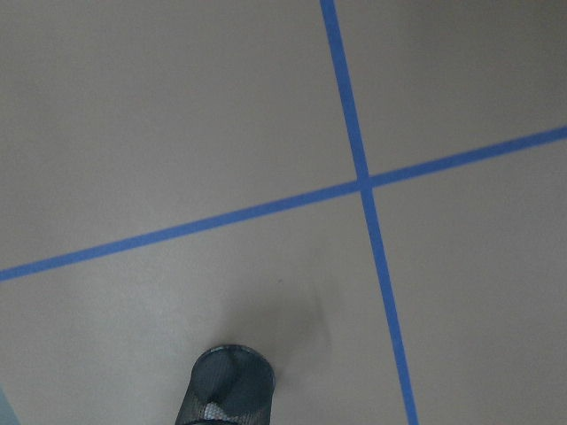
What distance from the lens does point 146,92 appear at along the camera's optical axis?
321 millimetres

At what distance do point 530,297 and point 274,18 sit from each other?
0.31 meters

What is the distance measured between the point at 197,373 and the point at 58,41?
0.29 m

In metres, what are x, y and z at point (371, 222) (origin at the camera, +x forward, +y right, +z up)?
(0.330, 0.071, -0.007)

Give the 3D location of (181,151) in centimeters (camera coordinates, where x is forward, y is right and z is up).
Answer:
(33.7, -8.4, 5.1)

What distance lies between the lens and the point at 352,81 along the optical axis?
313 millimetres

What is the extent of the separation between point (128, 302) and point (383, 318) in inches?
8.66

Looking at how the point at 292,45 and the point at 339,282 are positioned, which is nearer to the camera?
the point at 292,45

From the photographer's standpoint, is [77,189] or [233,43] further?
[77,189]

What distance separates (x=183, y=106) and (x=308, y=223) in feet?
0.44

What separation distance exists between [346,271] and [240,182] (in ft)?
0.38

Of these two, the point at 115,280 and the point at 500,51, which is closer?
the point at 500,51

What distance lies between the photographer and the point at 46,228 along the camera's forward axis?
1.176 feet

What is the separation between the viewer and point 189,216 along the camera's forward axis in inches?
13.78

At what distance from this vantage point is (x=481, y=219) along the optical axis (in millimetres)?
330

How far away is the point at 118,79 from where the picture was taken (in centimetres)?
31.8

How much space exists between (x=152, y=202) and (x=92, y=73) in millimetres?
110

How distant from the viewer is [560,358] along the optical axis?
0.37 m

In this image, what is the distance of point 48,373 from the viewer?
0.39 meters

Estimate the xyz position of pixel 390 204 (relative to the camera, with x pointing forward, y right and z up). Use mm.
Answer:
(327, 85, 7)

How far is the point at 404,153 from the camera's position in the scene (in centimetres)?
32.8
